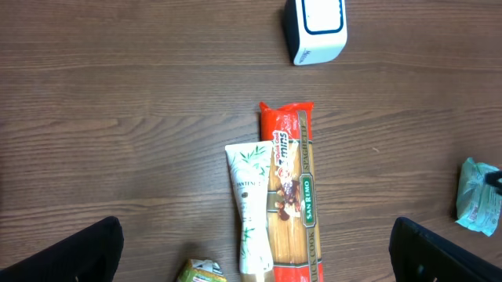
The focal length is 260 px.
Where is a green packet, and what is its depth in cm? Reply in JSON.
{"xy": [478, 198], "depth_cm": 45.4}
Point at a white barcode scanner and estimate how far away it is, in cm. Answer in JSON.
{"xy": [314, 23], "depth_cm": 41.3}
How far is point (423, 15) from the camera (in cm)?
55.9
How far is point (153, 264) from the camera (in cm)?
36.0
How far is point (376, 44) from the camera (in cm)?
51.7
